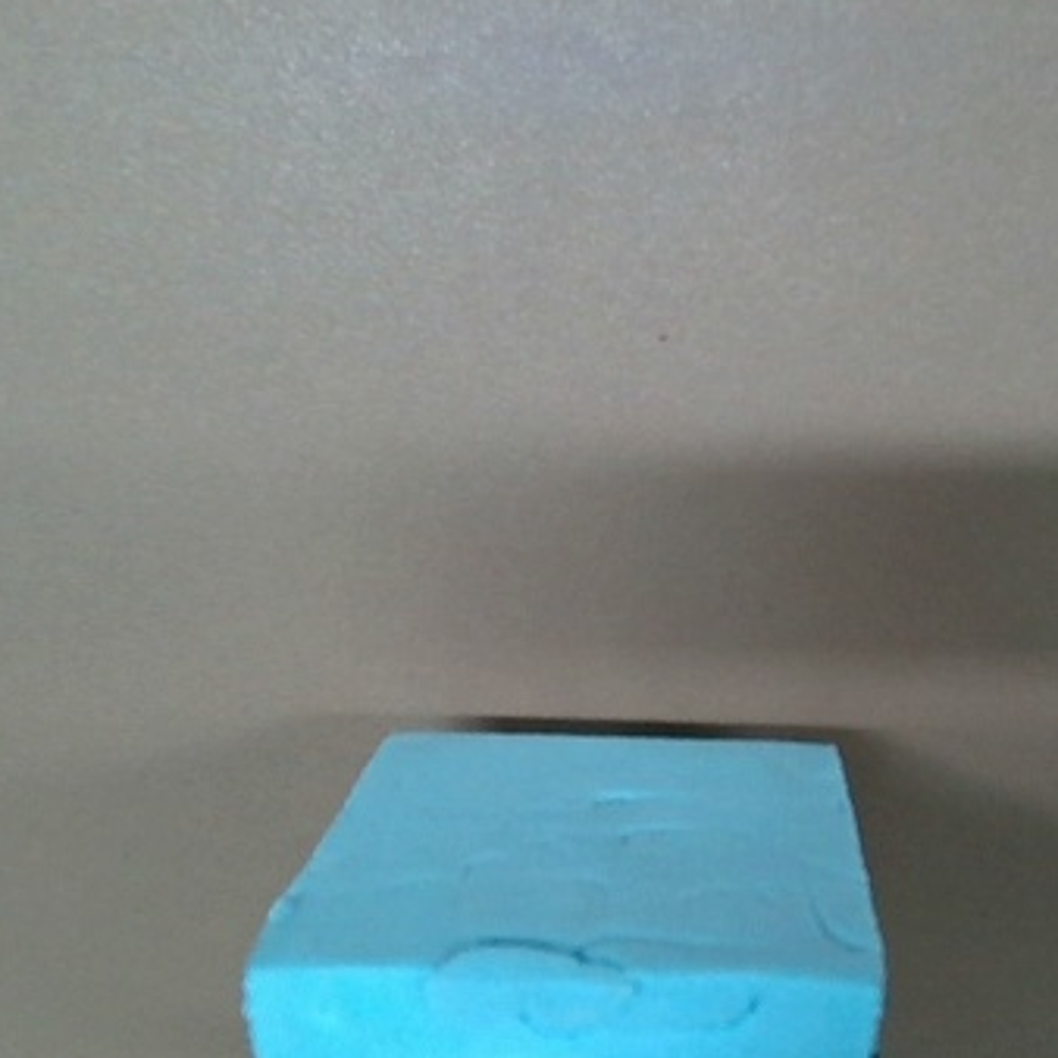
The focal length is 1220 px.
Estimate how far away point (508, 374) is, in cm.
18.1
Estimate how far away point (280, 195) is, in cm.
17.8
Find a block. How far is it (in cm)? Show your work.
Position in the image: (568, 975)
Opposite edges: (255, 1050), (874, 1050)
Apparent size = 874 - 255 = 619 px
Physical size ≈ 5.9 cm
Depth = focal length × physical size / apparent size = 1220 × 5.9 / 619 = 11.6 cm
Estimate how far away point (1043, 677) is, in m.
0.184
